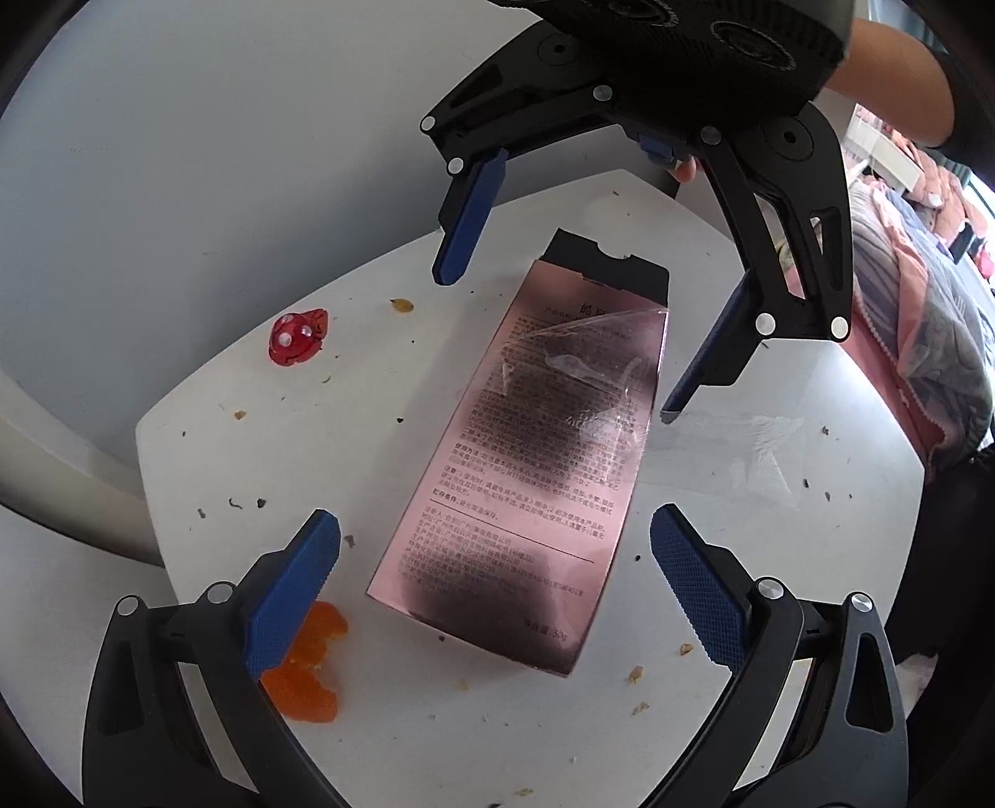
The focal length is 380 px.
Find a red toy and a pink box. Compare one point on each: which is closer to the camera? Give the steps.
Red toy: at (296, 339), depth ≈ 15.9 cm
Pink box: at (517, 460), depth ≈ 10.7 cm
Compare the depths: 10.7 < 15.9
Closer to the camera: pink box
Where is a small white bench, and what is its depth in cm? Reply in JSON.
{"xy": [187, 447], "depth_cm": 13.2}
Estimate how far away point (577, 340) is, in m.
0.13
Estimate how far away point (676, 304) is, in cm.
18.8
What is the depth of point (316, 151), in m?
0.14
